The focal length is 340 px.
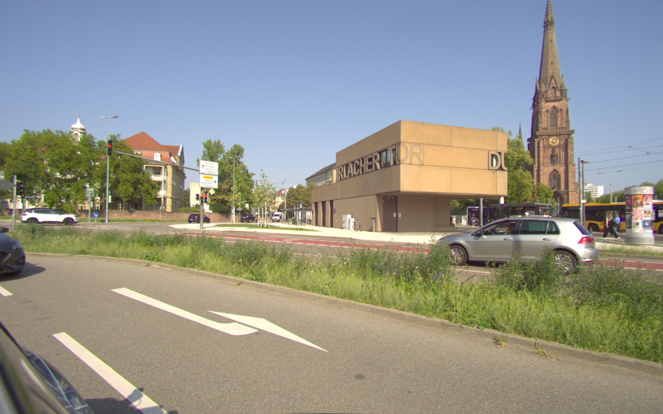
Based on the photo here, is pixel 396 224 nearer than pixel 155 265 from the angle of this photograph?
No

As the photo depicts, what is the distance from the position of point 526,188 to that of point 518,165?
5952mm

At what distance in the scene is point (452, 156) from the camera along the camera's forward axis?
24.2 meters

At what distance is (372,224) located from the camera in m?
26.7

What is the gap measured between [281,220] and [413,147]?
2166 inches

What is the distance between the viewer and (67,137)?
76.0 m

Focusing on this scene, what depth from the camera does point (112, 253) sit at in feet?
34.2

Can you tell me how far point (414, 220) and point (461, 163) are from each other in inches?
220

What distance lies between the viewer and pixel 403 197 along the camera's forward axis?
88.3 ft

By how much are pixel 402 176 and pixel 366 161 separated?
5.68 meters

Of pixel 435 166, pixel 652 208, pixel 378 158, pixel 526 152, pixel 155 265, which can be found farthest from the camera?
pixel 526 152

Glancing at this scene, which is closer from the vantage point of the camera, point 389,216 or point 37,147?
point 389,216

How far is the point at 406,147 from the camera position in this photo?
23125mm

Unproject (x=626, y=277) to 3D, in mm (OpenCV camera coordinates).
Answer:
(4180, 972, 4790)

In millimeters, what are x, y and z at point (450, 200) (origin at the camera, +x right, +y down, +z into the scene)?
(10358, -419, 28866)

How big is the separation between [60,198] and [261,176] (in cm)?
6441

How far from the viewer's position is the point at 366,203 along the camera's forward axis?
27793 mm

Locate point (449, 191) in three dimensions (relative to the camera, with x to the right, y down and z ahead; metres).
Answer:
(8.64, -0.93, 24.12)

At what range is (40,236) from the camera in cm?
1430

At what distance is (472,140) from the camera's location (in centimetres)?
2477

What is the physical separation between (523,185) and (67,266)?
75503mm

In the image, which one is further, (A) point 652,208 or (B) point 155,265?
(A) point 652,208

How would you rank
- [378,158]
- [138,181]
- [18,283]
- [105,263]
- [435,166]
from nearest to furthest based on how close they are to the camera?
[18,283] < [105,263] < [435,166] < [378,158] < [138,181]
